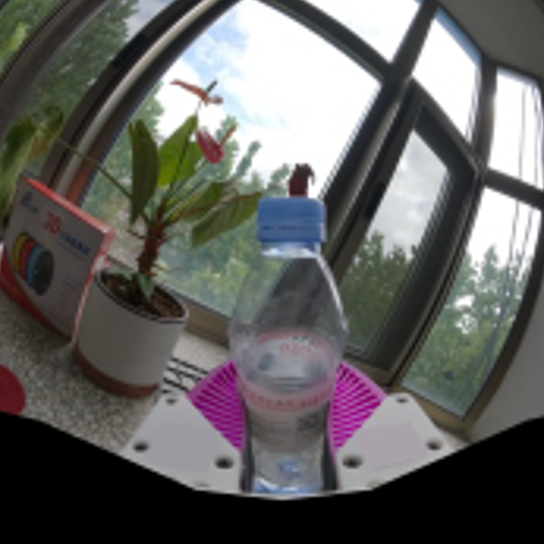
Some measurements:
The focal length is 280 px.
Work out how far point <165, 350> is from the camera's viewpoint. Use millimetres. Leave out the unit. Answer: 383
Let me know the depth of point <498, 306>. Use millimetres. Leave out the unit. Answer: 868
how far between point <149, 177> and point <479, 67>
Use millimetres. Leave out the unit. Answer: 2018
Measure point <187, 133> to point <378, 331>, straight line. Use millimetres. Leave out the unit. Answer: 933
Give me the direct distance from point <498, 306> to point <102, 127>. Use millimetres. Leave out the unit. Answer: 1569
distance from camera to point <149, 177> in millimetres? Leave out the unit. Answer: 319
